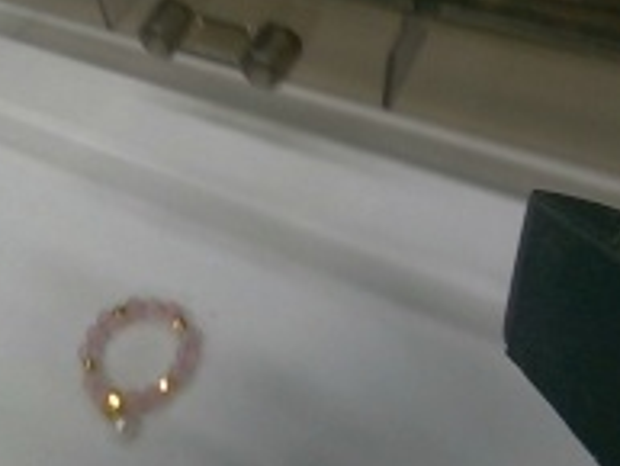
What's the distance from my viewpoint to the point at (416, 252), in m?
Answer: 0.173 metres.
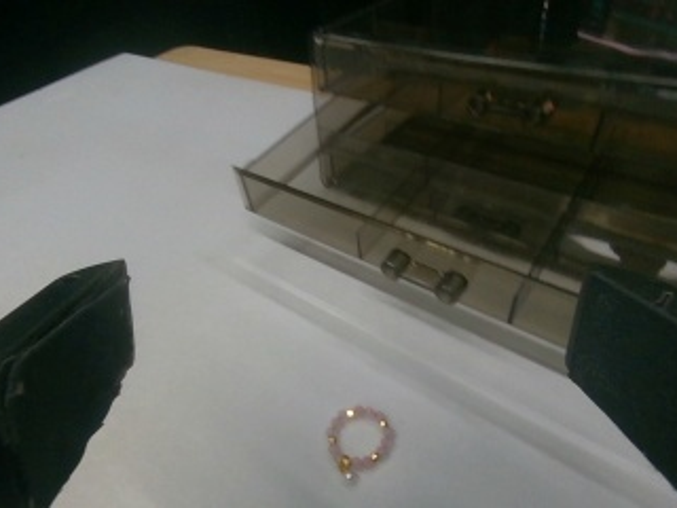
What's the distance from my viewpoint to the metal bar handle near (426, 274), in m?
Answer: 0.193 metres.
